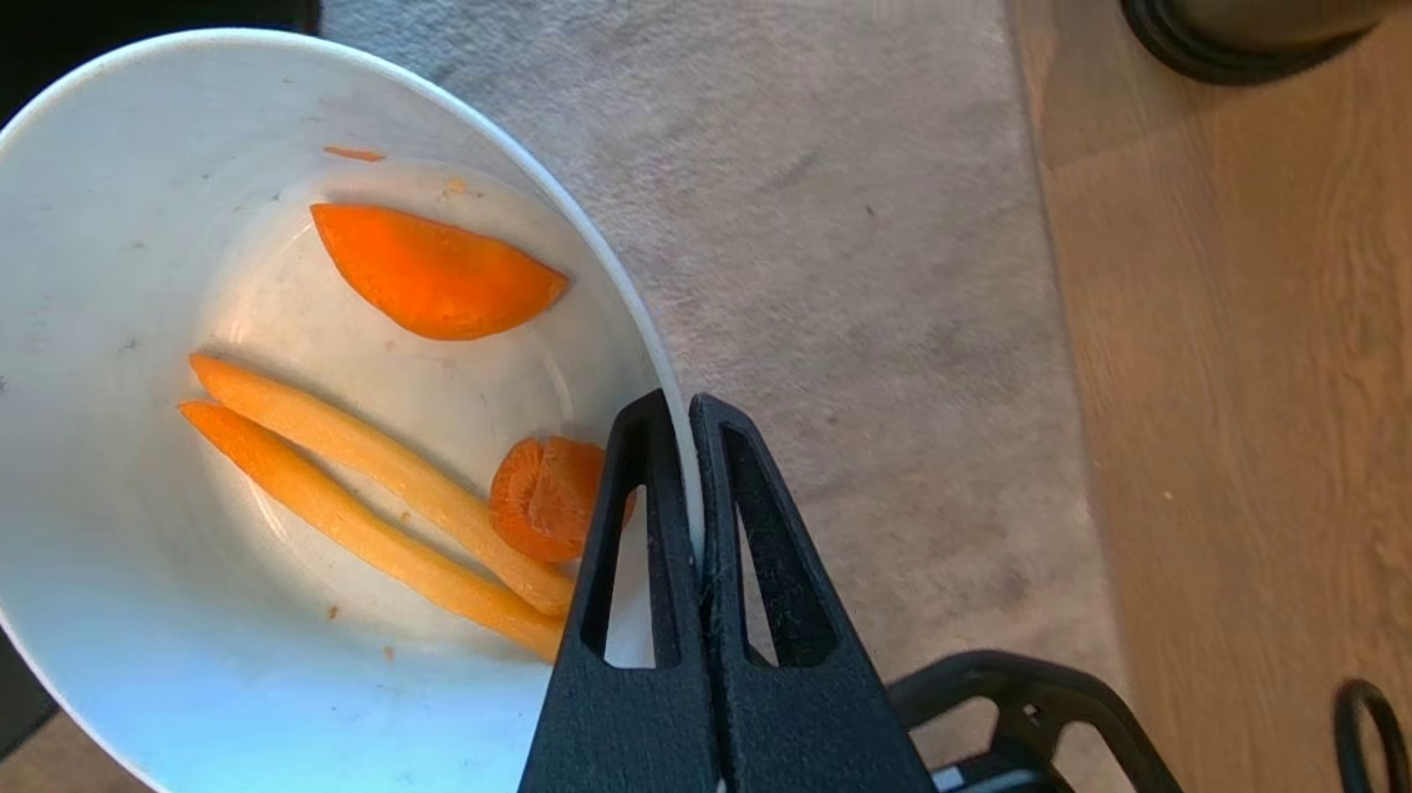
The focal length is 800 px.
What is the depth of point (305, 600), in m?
0.164
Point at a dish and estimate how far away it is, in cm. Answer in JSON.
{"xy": [130, 371], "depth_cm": 14.4}
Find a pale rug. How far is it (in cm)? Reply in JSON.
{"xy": [840, 221], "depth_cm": 71.9}
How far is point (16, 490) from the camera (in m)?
0.130
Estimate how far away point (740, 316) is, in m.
0.742
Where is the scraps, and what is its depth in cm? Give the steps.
Position in the image: (428, 277)
Edges: (325, 246), (541, 312)
Apparent size = √((541 − 325)² + (312 − 246)²) = 226 px
Physical size ≈ 4.0 cm
Distance = focal length × physical size / apparent size = 800 × 4.0 / 226 = 14.2 cm
